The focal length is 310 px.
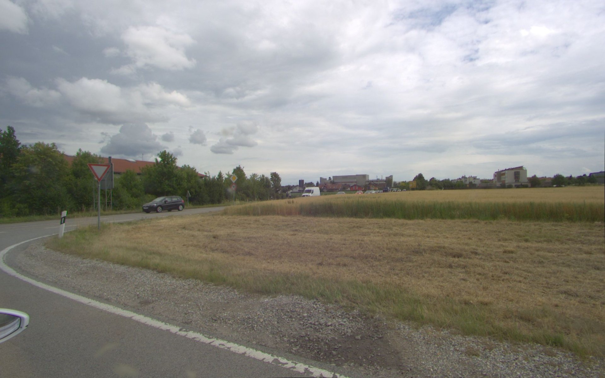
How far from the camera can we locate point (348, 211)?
1914 centimetres

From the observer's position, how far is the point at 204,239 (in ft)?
34.6

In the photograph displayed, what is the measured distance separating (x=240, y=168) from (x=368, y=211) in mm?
47023

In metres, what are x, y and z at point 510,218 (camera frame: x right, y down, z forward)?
(10.68, 1.18, 15.92)

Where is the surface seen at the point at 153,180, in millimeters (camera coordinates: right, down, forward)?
(-21900, -1934, 45353)

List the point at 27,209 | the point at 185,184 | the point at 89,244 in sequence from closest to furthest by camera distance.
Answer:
1. the point at 89,244
2. the point at 27,209
3. the point at 185,184

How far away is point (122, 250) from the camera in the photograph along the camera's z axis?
28.0 ft

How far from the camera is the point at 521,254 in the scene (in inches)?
310

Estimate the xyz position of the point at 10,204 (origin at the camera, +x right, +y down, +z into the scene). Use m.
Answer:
(-28.33, 0.89, 30.01)

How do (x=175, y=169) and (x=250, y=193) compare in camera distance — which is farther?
(x=250, y=193)

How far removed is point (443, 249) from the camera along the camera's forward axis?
28.1ft

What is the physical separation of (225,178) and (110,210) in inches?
1488

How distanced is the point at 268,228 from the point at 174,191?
38.6m

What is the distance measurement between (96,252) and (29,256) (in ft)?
5.37

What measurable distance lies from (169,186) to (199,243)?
40387 millimetres

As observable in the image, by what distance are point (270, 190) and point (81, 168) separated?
39.2m

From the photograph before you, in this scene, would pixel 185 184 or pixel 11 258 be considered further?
pixel 185 184

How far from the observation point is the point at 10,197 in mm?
30985

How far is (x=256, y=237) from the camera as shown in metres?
11.0

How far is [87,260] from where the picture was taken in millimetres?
7352

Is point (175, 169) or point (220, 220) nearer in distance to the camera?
point (220, 220)

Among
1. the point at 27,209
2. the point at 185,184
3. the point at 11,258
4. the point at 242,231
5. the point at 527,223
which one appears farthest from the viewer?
the point at 185,184

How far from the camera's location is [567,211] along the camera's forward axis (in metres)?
14.9
